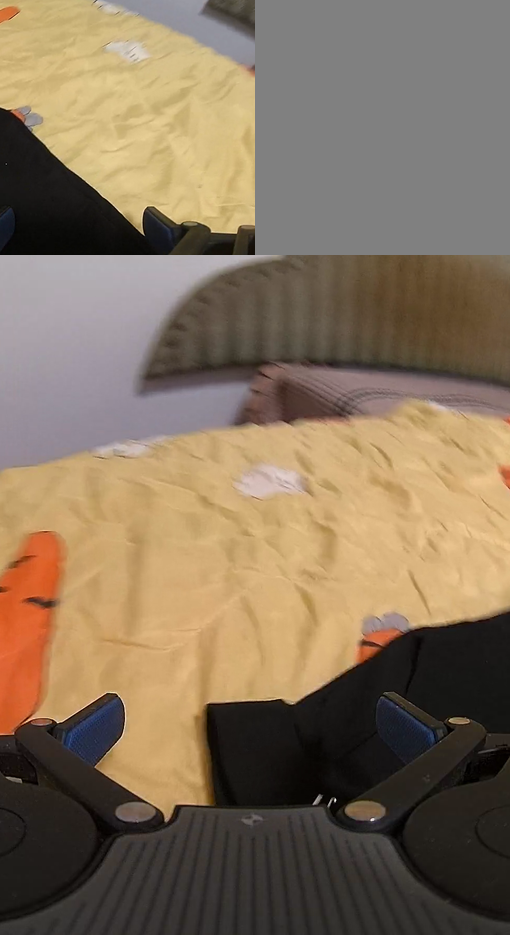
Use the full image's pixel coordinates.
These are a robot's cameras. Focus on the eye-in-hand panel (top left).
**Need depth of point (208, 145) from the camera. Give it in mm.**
216 mm

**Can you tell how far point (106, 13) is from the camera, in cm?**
36.5 cm

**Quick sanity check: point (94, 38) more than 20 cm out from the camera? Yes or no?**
yes

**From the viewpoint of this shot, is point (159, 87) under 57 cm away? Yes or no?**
yes

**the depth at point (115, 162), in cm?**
18.6 cm

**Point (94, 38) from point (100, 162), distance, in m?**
0.174 m

